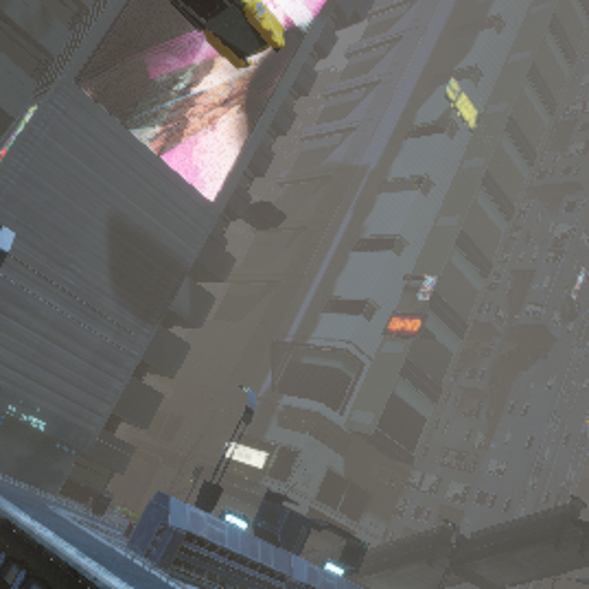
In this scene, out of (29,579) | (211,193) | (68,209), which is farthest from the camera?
(211,193)

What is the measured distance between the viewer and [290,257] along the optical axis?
64932mm

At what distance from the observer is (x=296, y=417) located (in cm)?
5516

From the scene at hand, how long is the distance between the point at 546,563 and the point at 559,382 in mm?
29441

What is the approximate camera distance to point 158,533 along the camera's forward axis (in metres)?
21.9

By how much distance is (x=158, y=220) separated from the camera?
108 feet

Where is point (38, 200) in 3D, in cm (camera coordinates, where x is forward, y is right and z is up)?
(2940, -1036, 371)

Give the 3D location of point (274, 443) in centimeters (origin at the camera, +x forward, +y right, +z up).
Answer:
(5231, -140, -1138)

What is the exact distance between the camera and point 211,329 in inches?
2642

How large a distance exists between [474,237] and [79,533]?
149ft

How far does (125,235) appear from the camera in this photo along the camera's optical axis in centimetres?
3187

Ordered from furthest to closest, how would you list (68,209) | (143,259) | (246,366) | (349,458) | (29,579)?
(246,366), (349,458), (143,259), (68,209), (29,579)

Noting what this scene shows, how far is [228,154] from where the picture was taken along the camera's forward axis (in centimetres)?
3777

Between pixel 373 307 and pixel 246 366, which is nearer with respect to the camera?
pixel 373 307

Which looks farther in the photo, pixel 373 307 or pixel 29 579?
pixel 373 307

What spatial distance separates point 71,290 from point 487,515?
44182mm

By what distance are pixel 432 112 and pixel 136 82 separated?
83.6 feet

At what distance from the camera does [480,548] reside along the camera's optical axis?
118 ft

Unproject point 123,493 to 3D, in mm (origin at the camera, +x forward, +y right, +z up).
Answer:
(61979, -15084, -17907)

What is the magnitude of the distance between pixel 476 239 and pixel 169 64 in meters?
27.9

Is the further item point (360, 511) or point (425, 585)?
point (360, 511)

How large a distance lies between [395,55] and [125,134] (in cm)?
4761

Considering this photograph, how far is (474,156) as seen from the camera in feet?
197
